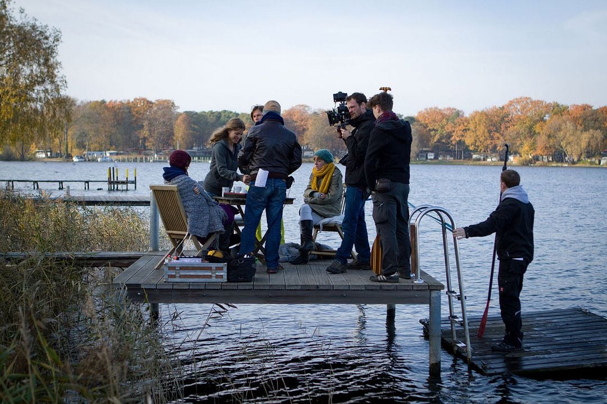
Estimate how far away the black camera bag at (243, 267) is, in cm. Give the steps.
Edge pixels: (226, 269), (256, 269)
Real size ≈ 30.1 cm
Apparent size = 256 - 226 = 30 px
Focal length ≈ 630 px
Distance = focal length × real size / apparent size = 630 × 30.1 / 30 = 632.1 cm
